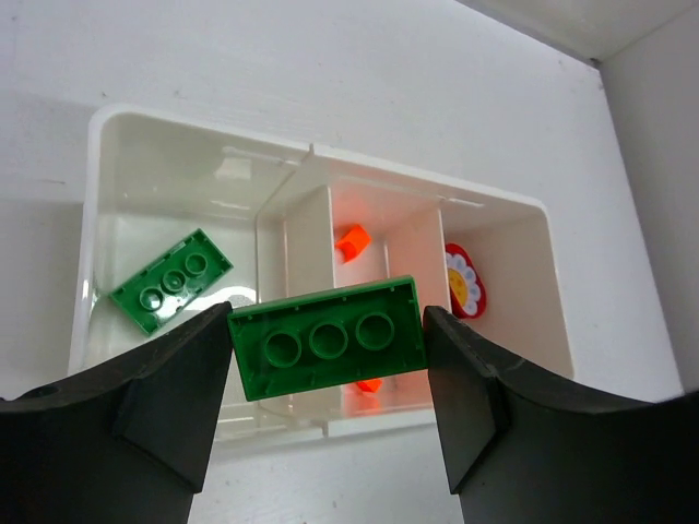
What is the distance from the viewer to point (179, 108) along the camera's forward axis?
28.4 cm

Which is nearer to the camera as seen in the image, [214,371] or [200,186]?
[214,371]

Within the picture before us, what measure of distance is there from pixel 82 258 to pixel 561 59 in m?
0.668

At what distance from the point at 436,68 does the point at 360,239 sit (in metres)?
0.241

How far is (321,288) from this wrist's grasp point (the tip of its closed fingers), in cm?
9.7

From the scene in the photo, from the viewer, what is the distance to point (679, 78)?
1.998 feet

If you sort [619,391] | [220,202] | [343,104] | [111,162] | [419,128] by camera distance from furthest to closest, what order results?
[619,391] > [419,128] > [343,104] > [220,202] > [111,162]

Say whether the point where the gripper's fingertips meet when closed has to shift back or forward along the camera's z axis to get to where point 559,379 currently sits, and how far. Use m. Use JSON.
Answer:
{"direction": "back", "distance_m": 0.064}

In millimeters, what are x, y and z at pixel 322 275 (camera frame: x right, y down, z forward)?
(-17, 4, 246)

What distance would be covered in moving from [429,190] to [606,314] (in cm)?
36.6

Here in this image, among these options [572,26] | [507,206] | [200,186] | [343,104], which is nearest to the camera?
[200,186]

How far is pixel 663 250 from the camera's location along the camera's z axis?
2.024ft

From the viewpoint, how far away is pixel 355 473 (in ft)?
0.956

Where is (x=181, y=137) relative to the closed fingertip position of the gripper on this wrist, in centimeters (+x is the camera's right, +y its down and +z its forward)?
(-7.2, -7.6, 4.5)

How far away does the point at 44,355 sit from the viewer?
0.216 m

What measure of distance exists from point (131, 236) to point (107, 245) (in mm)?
17

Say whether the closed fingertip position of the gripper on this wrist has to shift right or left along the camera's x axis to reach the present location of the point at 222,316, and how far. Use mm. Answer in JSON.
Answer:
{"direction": "left", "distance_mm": 35}

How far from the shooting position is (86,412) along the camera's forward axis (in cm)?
6.5

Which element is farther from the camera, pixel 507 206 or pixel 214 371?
pixel 507 206

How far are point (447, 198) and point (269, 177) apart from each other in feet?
0.390

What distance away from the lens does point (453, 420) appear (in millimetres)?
117

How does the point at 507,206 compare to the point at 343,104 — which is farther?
the point at 343,104

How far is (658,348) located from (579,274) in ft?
0.599

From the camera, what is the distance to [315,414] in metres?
0.217

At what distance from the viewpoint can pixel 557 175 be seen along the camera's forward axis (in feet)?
1.709

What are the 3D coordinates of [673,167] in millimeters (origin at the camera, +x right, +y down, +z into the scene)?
(467, -146, 613)

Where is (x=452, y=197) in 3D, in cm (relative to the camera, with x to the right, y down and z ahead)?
(6.7, -4.7, 28.5)
